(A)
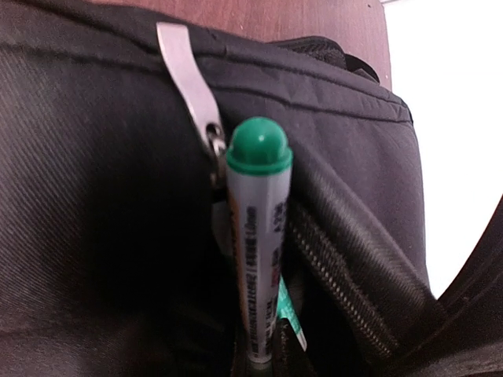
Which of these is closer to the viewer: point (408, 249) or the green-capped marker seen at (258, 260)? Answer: The green-capped marker seen at (258, 260)
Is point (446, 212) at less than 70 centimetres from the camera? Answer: Yes
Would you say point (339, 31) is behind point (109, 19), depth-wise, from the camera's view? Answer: Yes
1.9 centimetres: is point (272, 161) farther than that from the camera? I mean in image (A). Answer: Yes
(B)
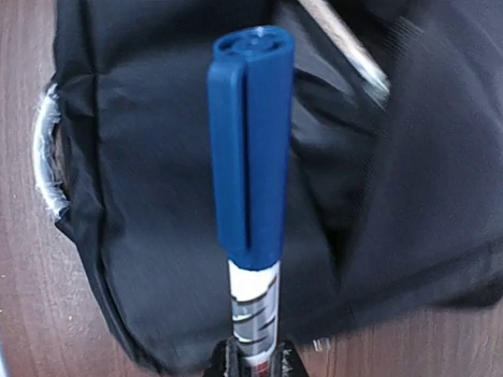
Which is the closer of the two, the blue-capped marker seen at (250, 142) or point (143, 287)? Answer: The blue-capped marker seen at (250, 142)
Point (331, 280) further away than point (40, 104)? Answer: No
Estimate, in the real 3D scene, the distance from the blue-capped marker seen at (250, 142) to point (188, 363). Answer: Approximately 13.9 centimetres
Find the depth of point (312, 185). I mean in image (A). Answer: Approximately 6.0 centimetres
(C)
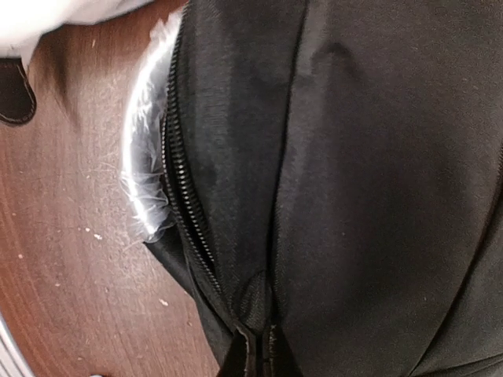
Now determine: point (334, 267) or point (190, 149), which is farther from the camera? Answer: Point (334, 267)
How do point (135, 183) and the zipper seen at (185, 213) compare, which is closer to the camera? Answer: The zipper seen at (185, 213)
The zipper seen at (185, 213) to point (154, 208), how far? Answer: Approximately 2.9 centimetres
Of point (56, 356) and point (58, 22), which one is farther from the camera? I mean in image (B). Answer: Point (56, 356)
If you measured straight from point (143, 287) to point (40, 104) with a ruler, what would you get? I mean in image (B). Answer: Approximately 19.0 centimetres
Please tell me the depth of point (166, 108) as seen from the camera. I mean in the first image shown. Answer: Approximately 7.3 centimetres
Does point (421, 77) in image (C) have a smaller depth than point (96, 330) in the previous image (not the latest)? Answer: Yes
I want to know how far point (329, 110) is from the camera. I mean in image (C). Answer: Approximately 11.7 centimetres
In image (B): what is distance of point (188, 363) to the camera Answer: Approximately 15.8 centimetres
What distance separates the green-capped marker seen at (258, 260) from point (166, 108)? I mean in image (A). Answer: Approximately 5.0 centimetres
